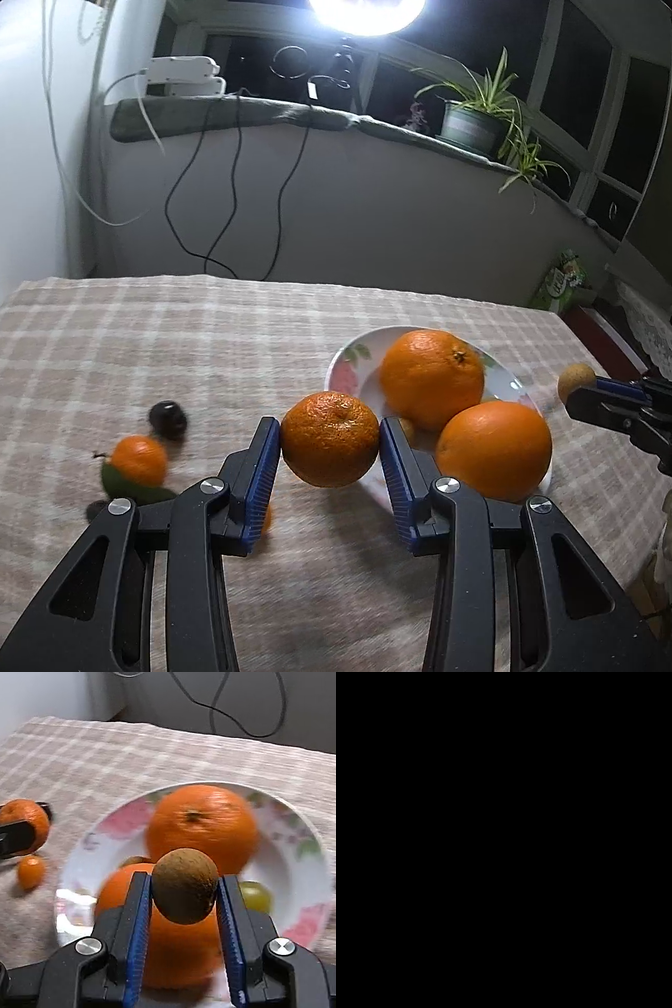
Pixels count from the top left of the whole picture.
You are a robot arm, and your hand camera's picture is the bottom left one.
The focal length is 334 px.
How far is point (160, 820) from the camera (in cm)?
20.7
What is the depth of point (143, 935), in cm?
9.1
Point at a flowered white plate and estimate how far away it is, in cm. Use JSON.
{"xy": [319, 890], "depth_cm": 17.9}
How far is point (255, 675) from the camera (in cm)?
57.7
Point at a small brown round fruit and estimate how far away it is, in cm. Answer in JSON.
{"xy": [185, 884], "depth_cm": 11.0}
